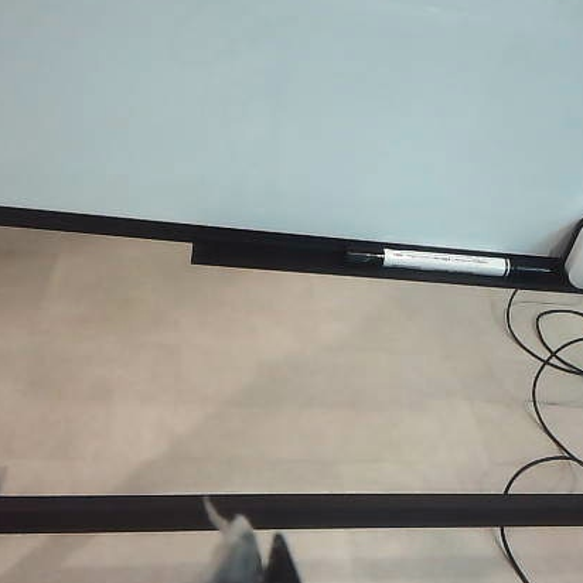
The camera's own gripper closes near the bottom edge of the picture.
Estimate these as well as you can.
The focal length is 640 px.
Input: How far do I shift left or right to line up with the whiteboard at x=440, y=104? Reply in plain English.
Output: About 89mm to the right, I think.
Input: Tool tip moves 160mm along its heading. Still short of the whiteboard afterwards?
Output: yes
